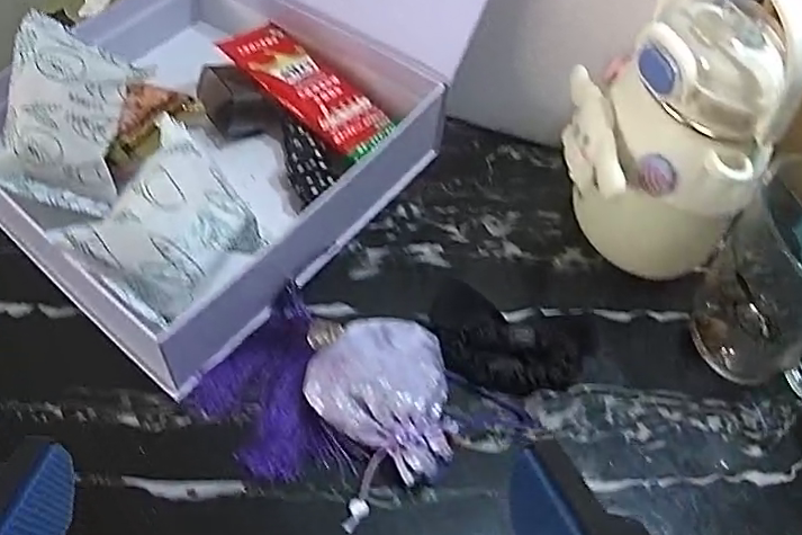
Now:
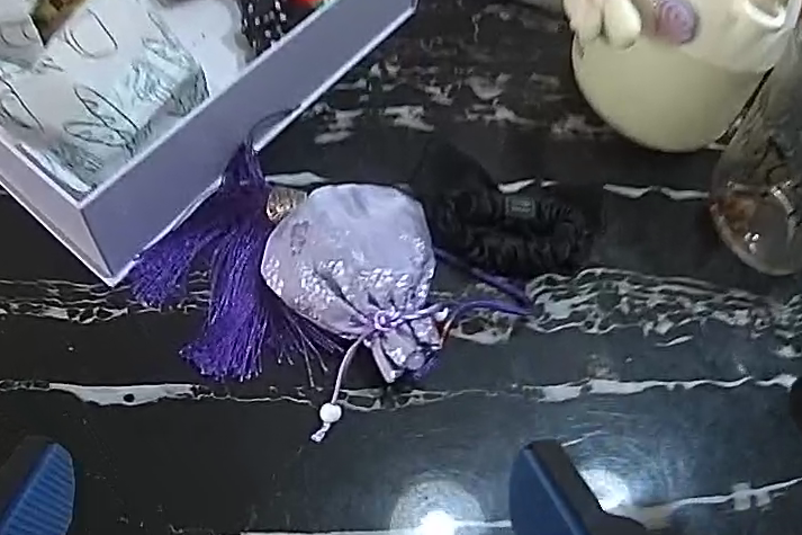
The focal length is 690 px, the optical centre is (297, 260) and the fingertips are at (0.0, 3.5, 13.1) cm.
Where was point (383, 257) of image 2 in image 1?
[404, 383]
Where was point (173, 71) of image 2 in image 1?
[232, 221]
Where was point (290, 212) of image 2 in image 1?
[328, 343]
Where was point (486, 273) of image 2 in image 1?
[491, 391]
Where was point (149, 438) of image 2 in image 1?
[207, 526]
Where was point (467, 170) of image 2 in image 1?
[477, 306]
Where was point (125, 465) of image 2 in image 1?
out of view
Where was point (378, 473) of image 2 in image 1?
out of view
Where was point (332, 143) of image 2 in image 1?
[364, 279]
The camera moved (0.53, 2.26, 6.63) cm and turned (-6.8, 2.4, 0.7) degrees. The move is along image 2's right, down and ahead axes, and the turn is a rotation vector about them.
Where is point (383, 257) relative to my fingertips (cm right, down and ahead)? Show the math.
Match in image 1: (404, 383)
Lens distortion: too large to triangulate
Estimated depth ≈ 29.4 cm
Right of the camera = (x - centre x) · depth / focal length = (383 - 297) · 29.4 / 690 = 3.7 cm
Down from the camera = (y - centre y) · depth / focal length = (257 - 260) · 29.4 / 690 = -0.1 cm
From the fingertips = (right, down, depth) - fingertips = (3.7, -0.1, 29.4) - (0.0, 3.5, 13.1) = (3.7, -3.6, 16.3) cm
Between the fingers? no
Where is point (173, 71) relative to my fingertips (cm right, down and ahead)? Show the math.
Match in image 1: (232, 221)
Lens distortion: too large to triangulate
Estimated depth ≈ 31.9 cm
Right of the camera ≈ -5.9 cm
Down from the camera ≈ -9.1 cm
From the fingertips = (right, down, depth) - fingertips = (-5.9, -9.1, 31.9) - (0.0, 3.5, 13.1) = (-5.9, -12.6, 18.8) cm
Between the fingers? no
